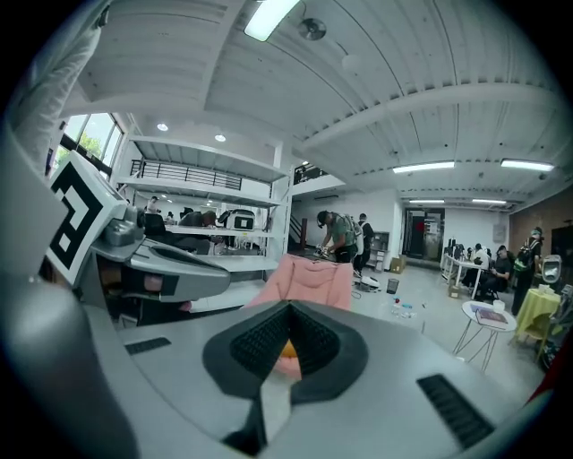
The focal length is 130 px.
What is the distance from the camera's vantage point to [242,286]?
1955mm

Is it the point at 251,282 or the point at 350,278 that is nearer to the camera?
the point at 350,278

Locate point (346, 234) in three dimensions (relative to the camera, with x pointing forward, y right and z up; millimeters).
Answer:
(2101, 971, -32)

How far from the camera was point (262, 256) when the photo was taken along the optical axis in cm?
218.2

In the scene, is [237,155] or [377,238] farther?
[377,238]

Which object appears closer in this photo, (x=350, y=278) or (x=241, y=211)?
(x=350, y=278)

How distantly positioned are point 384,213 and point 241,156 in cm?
453.5

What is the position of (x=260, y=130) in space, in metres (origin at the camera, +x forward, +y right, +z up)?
(1.949, -0.462, 1.726)

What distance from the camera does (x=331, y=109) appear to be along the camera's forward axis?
1548 mm

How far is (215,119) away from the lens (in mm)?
1557

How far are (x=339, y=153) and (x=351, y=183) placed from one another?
1.267 metres

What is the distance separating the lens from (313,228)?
19.103ft

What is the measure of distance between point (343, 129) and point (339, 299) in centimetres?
230.7

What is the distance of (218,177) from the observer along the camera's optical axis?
248.39 inches

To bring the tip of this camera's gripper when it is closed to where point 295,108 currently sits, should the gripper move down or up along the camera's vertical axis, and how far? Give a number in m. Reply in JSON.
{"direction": "up", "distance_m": 1.927}

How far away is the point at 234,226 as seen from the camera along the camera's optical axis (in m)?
1.542

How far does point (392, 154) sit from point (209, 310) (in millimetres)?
4200

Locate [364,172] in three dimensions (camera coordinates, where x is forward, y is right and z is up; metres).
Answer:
(3.405, 2.231, 1.727)

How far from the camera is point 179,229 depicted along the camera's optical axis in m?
1.081

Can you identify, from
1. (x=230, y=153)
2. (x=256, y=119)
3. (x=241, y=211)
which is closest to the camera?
(x=230, y=153)

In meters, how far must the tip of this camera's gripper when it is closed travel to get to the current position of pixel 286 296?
1.085

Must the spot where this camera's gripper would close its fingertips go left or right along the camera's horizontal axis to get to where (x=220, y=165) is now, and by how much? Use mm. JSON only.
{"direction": "left", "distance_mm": 863}

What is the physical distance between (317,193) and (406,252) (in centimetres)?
439.0

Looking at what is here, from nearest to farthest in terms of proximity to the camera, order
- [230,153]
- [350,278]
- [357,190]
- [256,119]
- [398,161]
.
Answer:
[350,278] → [230,153] → [256,119] → [398,161] → [357,190]

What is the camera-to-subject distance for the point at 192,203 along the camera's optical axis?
482.2cm

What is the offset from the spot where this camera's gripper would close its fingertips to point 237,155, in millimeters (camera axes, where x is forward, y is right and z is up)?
(1245, -552, 918)

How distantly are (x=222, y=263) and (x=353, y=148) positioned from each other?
320.3cm
